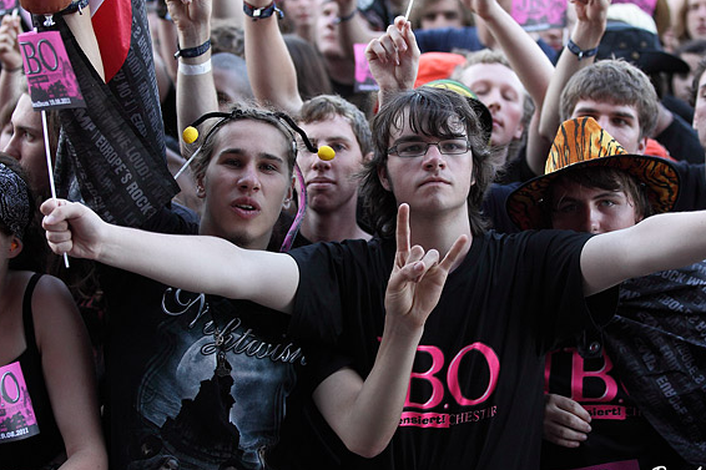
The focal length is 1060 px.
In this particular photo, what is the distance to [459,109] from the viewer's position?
121 inches

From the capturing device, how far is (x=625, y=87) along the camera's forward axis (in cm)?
400

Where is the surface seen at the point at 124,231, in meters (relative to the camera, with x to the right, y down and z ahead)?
(-0.56, -0.01, 2.59)

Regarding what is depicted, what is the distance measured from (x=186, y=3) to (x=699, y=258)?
77.3 inches

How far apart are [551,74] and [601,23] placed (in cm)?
32

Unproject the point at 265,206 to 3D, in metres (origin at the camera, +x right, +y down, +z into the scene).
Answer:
(-0.26, -0.09, 3.19)

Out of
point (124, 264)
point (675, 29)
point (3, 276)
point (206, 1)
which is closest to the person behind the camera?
point (124, 264)

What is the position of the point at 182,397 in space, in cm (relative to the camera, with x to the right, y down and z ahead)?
(-47, 45, 293)

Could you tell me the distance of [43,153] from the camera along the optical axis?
143 inches

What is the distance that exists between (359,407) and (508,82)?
7.96ft

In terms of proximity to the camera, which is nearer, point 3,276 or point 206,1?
point 3,276

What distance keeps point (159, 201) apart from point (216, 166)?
1.13 ft

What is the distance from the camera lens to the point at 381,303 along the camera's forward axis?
2.92 metres

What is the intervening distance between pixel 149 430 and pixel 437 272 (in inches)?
37.7

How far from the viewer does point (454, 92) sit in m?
3.18

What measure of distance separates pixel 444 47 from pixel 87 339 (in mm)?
3411

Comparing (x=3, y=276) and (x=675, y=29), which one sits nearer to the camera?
(x=3, y=276)

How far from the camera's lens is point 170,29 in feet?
17.5

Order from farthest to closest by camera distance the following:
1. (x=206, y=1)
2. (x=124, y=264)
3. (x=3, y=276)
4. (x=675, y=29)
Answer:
1. (x=675, y=29)
2. (x=206, y=1)
3. (x=3, y=276)
4. (x=124, y=264)

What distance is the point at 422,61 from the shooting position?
5239 millimetres

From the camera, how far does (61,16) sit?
277 centimetres

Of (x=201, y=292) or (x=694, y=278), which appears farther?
(x=694, y=278)

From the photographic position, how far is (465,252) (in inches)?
118
